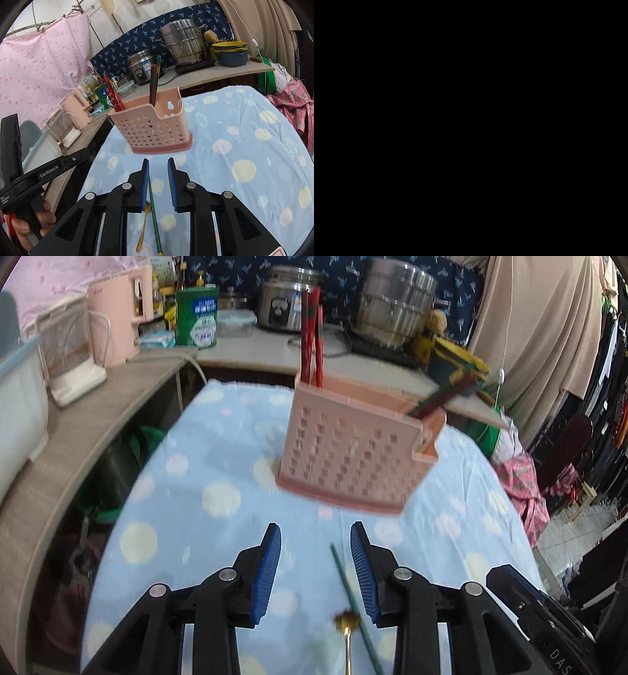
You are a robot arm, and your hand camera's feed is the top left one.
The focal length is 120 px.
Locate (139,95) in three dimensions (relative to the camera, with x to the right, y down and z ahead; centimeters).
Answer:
(-11.7, -23.6, 74.4)

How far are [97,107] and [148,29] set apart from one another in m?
0.829

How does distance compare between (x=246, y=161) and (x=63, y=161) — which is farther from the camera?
(x=246, y=161)

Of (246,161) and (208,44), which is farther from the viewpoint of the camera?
(208,44)

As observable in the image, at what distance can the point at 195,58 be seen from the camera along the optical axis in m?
0.649

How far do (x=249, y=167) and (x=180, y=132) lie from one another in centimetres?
17.3

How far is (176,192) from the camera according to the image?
0.240ft

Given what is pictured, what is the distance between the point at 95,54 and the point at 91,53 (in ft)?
0.180

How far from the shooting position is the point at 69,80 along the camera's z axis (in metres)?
0.816

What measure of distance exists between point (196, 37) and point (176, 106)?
612mm

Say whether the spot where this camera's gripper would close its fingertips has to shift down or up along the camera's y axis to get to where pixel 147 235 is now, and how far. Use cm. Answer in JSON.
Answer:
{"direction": "down", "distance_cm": 16.2}

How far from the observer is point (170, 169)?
102mm

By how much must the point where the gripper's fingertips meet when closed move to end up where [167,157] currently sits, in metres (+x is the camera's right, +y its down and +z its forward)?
(0.023, 0.026, 0.177)

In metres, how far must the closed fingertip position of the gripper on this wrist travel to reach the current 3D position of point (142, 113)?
0.152

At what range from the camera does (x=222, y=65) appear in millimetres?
614

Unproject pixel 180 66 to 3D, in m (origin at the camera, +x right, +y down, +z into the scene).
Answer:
(0.154, -0.453, 0.737)

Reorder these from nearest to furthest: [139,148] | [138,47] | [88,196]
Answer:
[88,196] < [139,148] < [138,47]

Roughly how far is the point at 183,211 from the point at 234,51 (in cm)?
74.4

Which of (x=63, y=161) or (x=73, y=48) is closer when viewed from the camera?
(x=63, y=161)

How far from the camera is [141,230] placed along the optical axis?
184 mm

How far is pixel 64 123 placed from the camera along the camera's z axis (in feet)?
2.221

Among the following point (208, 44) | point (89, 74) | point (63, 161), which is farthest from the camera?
point (89, 74)

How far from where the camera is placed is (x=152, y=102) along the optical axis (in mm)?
246

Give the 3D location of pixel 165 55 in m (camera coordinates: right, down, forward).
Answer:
(0.072, -0.714, 0.981)

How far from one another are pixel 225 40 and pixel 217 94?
67.3 centimetres

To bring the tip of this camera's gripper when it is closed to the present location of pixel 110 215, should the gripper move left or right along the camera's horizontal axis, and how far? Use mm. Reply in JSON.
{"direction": "left", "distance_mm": 26}

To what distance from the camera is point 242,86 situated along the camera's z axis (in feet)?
1.355
